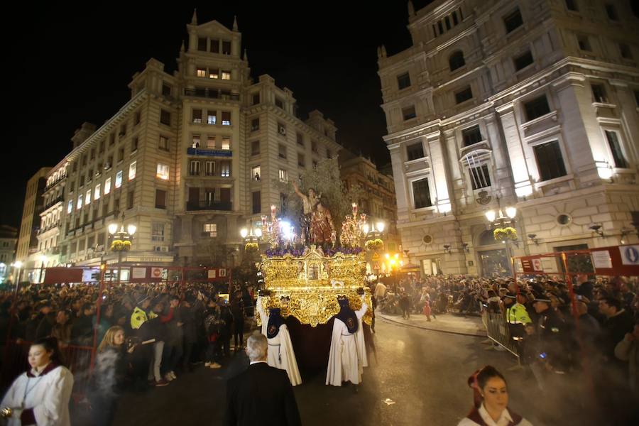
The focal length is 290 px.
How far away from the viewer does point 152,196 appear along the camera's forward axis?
27.8 m

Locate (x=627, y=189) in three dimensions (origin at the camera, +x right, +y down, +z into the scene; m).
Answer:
(17.63, -1.32, 16.45)

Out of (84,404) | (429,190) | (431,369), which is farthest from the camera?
(429,190)

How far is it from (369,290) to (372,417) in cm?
374

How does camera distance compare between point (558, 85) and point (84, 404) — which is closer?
point (84, 404)

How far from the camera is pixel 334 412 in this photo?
18.0 feet

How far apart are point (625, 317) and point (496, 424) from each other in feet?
14.7

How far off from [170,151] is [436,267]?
2838 cm

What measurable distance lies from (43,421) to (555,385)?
27.6 feet

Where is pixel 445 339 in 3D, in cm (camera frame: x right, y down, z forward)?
(475, 475, 1084)

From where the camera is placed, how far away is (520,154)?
2016cm

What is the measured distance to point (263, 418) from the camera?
2.91 m

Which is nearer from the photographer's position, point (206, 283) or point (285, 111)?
point (206, 283)

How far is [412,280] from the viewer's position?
1967 centimetres

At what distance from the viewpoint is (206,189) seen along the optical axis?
29.9 meters

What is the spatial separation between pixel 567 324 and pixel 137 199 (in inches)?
1220

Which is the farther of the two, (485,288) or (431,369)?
(485,288)

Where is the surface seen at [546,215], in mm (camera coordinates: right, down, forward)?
(14632, 160, 18531)

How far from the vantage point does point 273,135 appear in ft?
106

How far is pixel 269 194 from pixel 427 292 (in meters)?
19.4

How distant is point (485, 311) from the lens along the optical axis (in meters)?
10.4

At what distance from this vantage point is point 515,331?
773 centimetres

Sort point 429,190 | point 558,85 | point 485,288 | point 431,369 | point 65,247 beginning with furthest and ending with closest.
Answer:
point 65,247
point 429,190
point 558,85
point 485,288
point 431,369
